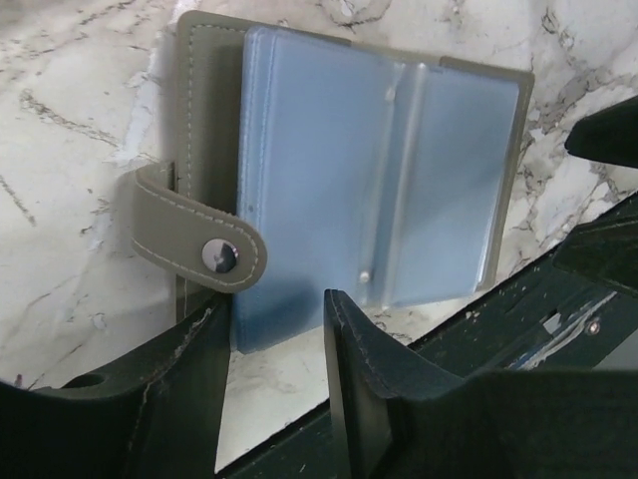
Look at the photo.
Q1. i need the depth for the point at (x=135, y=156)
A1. approx. 0.126 m

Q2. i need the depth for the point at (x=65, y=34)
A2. approx. 0.109 m

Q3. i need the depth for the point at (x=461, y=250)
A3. approx. 0.194 m

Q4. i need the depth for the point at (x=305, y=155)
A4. approx. 0.131 m

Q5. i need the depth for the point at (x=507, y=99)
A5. approx. 0.182 m

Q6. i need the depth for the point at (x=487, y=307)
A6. approx. 0.245 m

